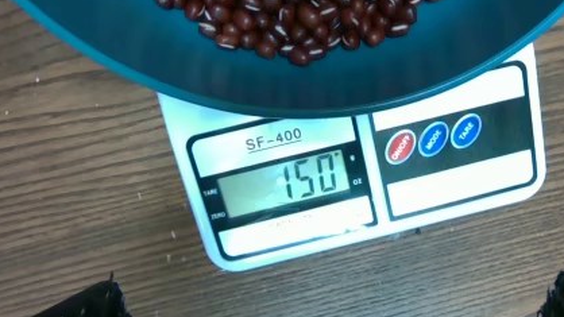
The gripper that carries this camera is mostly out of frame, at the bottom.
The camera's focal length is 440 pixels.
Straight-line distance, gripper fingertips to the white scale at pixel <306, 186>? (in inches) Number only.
3.6
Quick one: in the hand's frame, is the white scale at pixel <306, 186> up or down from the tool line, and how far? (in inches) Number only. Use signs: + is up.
-0.8
